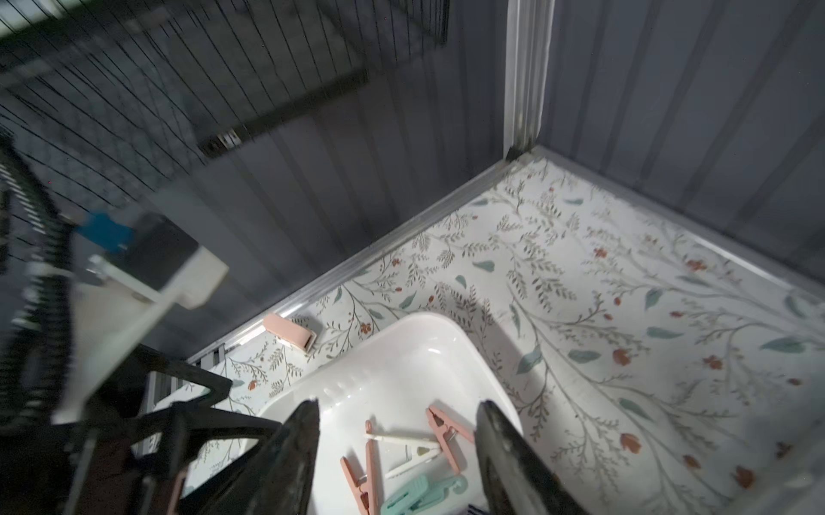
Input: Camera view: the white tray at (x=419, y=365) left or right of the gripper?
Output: right
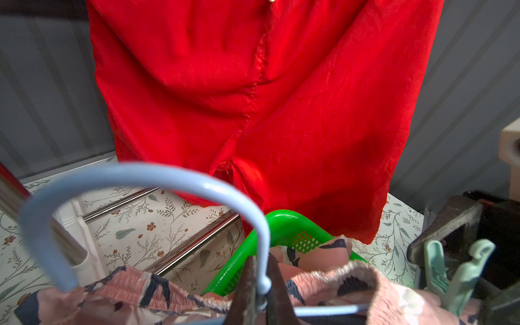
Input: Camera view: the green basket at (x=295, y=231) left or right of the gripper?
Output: right
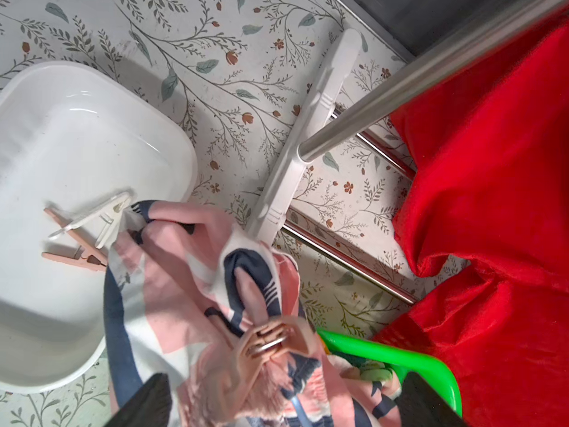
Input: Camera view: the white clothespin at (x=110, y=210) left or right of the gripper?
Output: left
